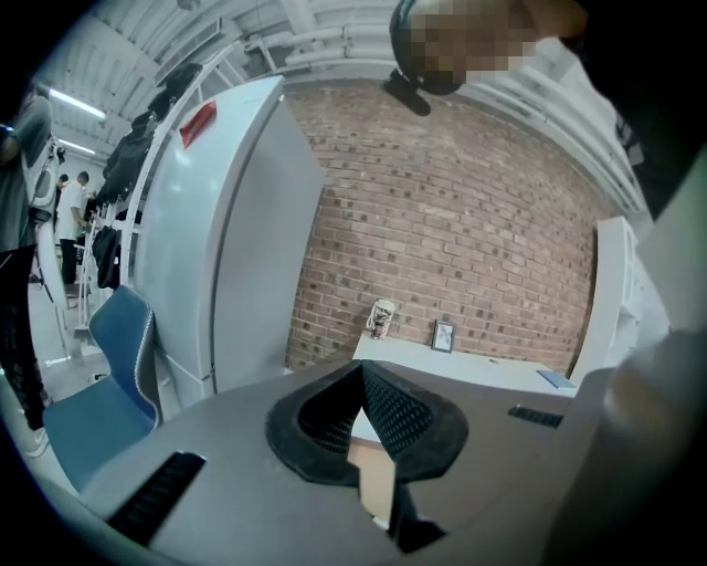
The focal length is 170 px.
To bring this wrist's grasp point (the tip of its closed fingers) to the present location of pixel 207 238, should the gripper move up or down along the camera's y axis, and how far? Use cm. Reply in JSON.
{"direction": "up", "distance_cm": 13.9}

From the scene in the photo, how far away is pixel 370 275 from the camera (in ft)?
2.69

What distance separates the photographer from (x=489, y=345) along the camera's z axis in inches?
29.15

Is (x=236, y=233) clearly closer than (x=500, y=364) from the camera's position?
Yes

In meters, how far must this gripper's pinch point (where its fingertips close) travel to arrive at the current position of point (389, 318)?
0.62

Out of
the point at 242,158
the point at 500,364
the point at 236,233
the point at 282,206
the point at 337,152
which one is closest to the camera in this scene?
the point at 242,158

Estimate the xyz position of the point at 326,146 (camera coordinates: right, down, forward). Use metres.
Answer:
(-0.177, -0.798, 0.830)

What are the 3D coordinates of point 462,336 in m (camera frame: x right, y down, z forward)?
(0.559, 0.300, 0.763)

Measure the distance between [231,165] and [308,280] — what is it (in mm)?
646

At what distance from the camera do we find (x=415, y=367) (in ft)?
1.79

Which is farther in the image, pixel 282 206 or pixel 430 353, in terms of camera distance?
pixel 430 353

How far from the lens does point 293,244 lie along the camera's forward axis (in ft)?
2.15

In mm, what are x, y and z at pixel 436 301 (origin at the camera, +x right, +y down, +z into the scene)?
(404, 108, 779)

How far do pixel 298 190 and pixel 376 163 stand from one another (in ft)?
1.62

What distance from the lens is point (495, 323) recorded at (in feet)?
2.41

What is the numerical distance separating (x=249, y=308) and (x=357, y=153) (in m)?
0.94

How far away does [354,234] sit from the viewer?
0.82 m

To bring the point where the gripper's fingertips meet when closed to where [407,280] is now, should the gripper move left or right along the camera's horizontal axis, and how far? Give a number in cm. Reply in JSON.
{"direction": "right", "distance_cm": 24.3}

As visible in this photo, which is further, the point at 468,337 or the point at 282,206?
the point at 468,337

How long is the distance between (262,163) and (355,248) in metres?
0.55

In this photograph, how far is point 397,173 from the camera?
0.78m

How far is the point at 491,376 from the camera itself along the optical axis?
525 millimetres

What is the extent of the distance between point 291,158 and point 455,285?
89.3 cm

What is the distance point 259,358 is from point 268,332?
0.11 m

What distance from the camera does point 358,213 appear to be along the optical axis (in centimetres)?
81.7

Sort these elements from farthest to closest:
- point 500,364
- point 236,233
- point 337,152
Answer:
1. point 337,152
2. point 500,364
3. point 236,233

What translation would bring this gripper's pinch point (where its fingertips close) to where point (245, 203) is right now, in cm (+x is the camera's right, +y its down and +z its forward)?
(-28.8, -24.6, 24.5)
